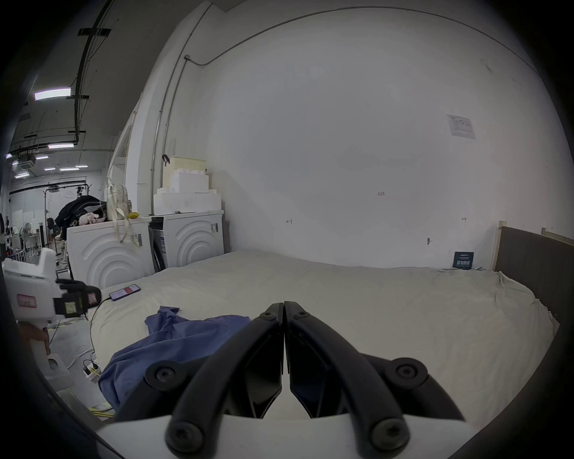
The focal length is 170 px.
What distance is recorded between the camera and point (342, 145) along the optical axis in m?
1.020

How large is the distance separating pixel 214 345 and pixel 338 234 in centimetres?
96.8

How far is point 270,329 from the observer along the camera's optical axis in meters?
0.074

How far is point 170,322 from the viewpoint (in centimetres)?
39.8

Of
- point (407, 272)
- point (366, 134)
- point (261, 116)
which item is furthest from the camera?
point (261, 116)

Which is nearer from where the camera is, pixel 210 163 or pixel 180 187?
pixel 180 187

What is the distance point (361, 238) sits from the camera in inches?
41.09

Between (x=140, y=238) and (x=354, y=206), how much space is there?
4.347 feet

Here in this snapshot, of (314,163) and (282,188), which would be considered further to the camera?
(282,188)

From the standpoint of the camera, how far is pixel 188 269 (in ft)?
2.932

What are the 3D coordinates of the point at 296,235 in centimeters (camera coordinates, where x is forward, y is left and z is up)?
(125.7, -6.5, -4.2)

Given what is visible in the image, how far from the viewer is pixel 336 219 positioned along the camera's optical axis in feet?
3.635

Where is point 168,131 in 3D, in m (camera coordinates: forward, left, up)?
(1.493, 1.431, 1.184)

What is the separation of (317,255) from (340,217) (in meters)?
0.309

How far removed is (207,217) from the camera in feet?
4.161

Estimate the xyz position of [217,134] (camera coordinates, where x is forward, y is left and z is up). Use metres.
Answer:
(1.521, 0.734, 1.007)

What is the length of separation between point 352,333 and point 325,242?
2.547 ft

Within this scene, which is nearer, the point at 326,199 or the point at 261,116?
the point at 326,199

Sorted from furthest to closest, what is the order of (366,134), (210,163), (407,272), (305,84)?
(210,163)
(305,84)
(366,134)
(407,272)

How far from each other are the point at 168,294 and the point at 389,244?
1239 millimetres

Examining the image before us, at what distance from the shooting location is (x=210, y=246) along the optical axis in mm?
1302

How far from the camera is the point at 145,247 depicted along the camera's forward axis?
76.1 centimetres

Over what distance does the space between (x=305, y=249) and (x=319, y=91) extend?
4.063 ft
